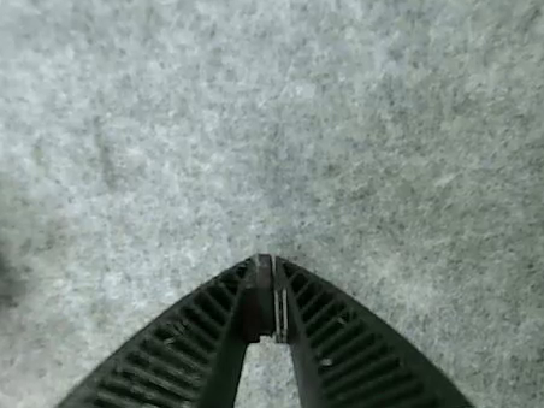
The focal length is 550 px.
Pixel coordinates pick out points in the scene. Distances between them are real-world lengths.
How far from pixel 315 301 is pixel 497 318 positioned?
57 millimetres

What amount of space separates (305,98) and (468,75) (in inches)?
1.47

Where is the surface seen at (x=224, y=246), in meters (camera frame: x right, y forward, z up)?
(-0.011, 0.133, -0.010)

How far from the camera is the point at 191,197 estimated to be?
0.425 ft

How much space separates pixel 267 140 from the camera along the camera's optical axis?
0.126m

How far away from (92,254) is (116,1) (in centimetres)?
5.8

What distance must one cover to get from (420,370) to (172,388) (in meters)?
0.039

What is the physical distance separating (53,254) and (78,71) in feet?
0.144

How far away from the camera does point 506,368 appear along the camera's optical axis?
0.141 metres

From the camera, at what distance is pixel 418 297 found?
0.136 meters

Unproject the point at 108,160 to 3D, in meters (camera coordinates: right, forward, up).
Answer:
(-0.037, 0.128, 0.010)

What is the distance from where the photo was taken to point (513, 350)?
0.140 meters

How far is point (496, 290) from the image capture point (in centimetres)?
13.6

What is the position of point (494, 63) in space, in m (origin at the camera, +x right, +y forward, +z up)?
(0.050, 0.121, 0.032)

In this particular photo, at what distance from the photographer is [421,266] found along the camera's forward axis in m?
0.134

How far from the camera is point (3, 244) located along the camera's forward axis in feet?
0.437

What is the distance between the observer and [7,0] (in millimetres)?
119

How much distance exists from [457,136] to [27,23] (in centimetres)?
9.9
